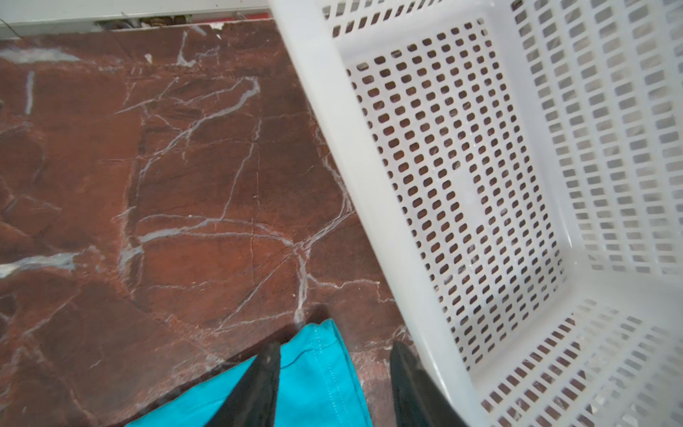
What movement along the gripper's own three axes takes its tips to the white perforated basket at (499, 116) (millimeters)? Tell me briefly.
Answer:
I'd say 149 millimeters right, 65 millimeters up and 162 millimeters forward.
What's the remaining forward stroke to the cloth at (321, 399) (millimeters)? Tell me briefly.
Answer:
The cloth: 38 millimeters.
If the jaws kept going straight ahead, would they pass within 43 millimeters of the cloth? (yes/no)
Answer:
no
